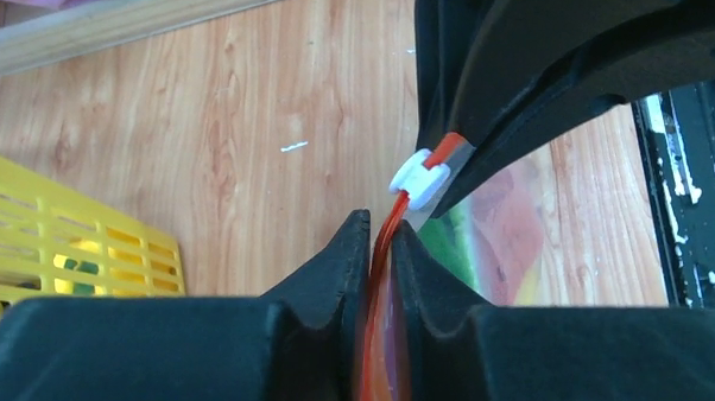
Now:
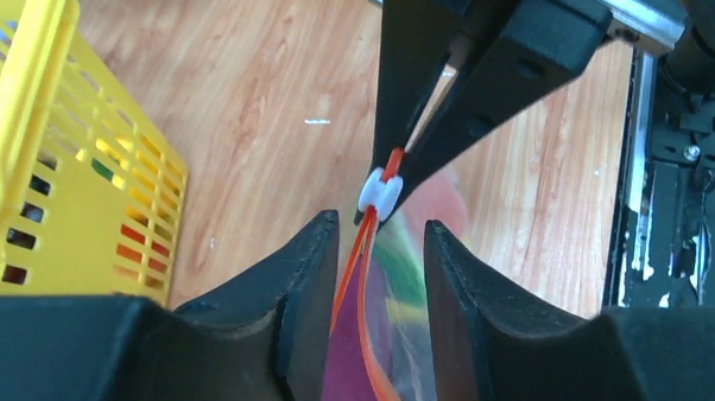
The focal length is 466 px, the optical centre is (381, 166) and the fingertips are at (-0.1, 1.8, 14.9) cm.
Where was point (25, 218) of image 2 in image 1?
out of view
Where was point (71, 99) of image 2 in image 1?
[4, 226]
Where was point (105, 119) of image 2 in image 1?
[55, 231]
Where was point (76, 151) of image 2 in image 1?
[34, 281]
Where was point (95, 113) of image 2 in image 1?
[41, 230]
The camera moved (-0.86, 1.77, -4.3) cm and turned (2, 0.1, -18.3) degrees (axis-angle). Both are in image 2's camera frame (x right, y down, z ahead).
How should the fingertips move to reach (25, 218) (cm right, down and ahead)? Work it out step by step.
Match in image 1: out of view, so can't triangulate
Estimated depth ≈ 24.4 cm
Right of the camera ≈ -19.0 cm
Down from the camera ≈ 2.8 cm
From the fingertips = (right, down, depth) - fingertips = (-19.0, 2.8, 24.4) - (-0.1, 1.8, 14.9) = (-18.9, 1.0, 9.5) cm
Between the fingers? no
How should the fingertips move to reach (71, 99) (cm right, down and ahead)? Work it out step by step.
Match in image 1: (4, 226)
Lens distortion: small
Corrected for the turn = (4, 226) rotated by (-2, -0.1, 18.3) degrees = (0, 120)
Shift in x = 0 - 71 = -71 px
Pixels from centre = 0 - 381 = -381 px
Depth = (focal length × move right - pixels from centre × move ahead) / shift = (466 × (-0.86) - (-381) × (-4.3)) / (-71) = (-400.76 - 1638.3) / (-71) = -2039.06 / (-71) = 28.7 cm
Right of the camera ≈ -19.4 cm
Down from the camera ≈ -4.2 cm
From the fingertips = (right, down, depth) - fingertips = (-19.4, -4.2, 28.7) - (-0.1, 1.8, 14.9) = (-19.3, -6.0, 13.8) cm
Between the fingers? no
